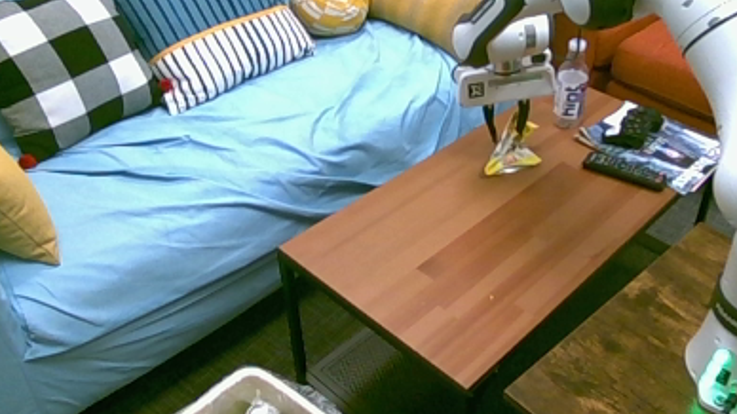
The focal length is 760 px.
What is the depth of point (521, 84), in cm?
148.0
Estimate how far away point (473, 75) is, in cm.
145.5
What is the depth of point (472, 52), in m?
1.287
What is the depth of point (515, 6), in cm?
114.9
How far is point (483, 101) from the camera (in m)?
1.486
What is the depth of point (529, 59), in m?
1.437
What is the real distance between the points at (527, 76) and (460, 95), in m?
0.135
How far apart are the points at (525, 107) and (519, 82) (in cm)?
6.1
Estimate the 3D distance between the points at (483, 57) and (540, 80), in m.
0.235
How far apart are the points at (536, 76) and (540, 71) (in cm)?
1.4
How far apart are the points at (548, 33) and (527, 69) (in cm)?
14.7
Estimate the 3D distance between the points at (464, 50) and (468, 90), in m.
0.179
